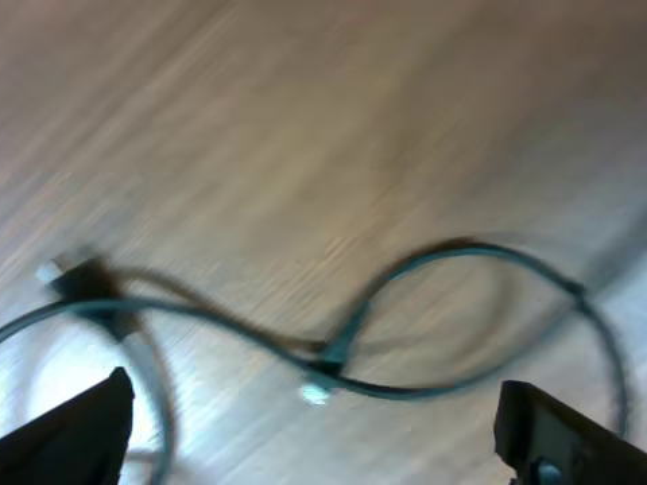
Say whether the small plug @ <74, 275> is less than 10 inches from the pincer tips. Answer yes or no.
yes
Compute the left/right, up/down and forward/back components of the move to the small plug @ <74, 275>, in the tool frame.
left by 4.9 inches, down by 1.4 inches and forward by 4.8 inches
